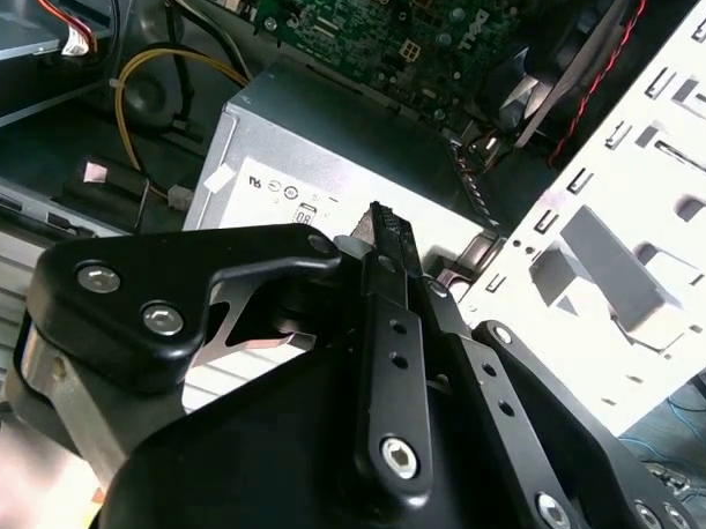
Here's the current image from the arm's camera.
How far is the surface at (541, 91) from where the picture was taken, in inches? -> Maybe 8.4 in.
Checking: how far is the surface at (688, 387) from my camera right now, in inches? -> I'd estimate 63.8 in.
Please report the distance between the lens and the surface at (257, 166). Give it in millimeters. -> About 206 mm from the camera.
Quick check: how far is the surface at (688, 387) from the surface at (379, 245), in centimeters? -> The distance is about 195.1 cm.
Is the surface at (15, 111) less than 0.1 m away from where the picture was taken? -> No.
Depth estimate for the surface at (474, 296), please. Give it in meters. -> 0.224 m from the camera.
